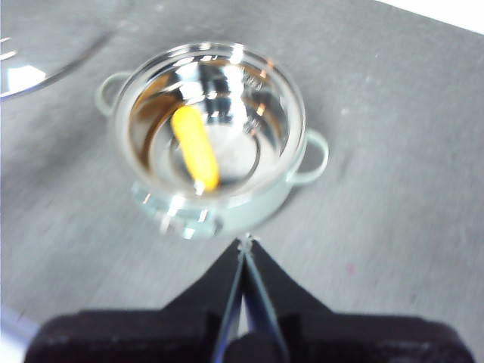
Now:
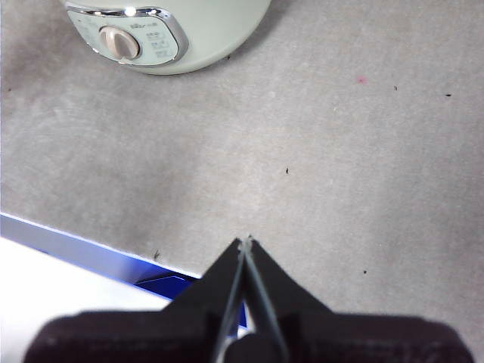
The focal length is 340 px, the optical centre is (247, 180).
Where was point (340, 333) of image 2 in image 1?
on the gripper
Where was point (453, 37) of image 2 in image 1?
[424, 250]
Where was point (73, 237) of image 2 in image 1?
out of view
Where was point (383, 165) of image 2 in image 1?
hidden
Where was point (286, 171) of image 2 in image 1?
hidden
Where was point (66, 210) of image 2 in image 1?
hidden
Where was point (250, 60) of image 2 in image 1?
[266, 230]
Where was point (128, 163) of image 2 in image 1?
[150, 304]
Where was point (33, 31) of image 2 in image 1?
[81, 151]
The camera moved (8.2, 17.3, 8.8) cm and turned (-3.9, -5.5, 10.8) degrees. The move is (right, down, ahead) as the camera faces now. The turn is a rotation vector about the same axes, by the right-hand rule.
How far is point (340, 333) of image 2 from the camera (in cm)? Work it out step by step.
Same point in image 1: it moves with the camera, so can't triangulate
Depth by eye ≈ 5.4 cm
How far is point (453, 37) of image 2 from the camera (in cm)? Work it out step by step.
Same point in image 1: (424, 250)
Lens distortion: small
Without the rotation = (424, 250) rotated by (3.9, 5.5, -10.8) degrees = (474, 191)
Shift in y = 191 - 37 = 154 px
Pixels from centre = 191 - 180 = 11 px
Depth = (focal length * move down - pixels from centre * move ahead) / shift = (340 * 17.3 - 11 * 8.8) / 154 = (5882 - 96.8) / 154 = 5785.2 / 154 = 37.6 cm
